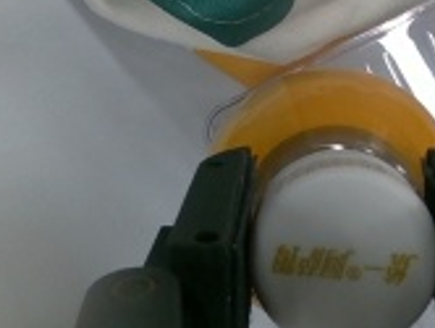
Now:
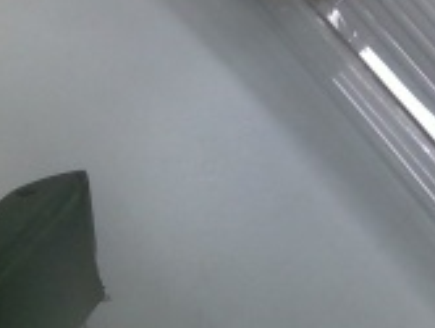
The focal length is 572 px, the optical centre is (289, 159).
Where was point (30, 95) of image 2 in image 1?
[67, 220]
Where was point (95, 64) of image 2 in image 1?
[125, 208]
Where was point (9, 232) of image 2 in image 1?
on the gripper
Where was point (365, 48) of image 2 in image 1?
hidden
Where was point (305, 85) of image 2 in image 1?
hidden
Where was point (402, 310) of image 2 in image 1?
out of view
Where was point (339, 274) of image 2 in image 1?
out of view
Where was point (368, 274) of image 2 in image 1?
out of view
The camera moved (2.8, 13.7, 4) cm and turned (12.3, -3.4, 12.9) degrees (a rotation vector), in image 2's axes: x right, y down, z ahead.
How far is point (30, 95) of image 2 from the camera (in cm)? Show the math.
Same point in image 1: (67, 220)
Lens distortion: small
With the camera's turn undone = (67, 220) rotated by (-12.3, 3.4, -12.9) degrees = (128, 393)
Disparity in y = 393 - 95 = 298 px
Pixels from centre = 393 - 159 = 234 px
Depth = (focal length * move down - pixels from centre * move ahead) / disparity = (572 * 13.7 - 234 * 4) / 298 = (7836.4 - 936) / 298 = 6900.4 / 298 = 23.2 cm
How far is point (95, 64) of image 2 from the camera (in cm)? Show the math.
Same point in image 1: (125, 208)
Lens distortion: small
With the camera's turn undone = (125, 208) rotated by (-12.3, 3.4, -12.9) degrees = (184, 367)
Disparity in y = 367 - 64 = 303 px
Pixels from centre = 367 - 159 = 208 px
Depth = (focal length * move down - pixels from centre * move ahead) / disparity = (572 * 13.7 - 208 * 4) / 303 = (7836.4 - 832) / 303 = 7004.4 / 303 = 23.1 cm
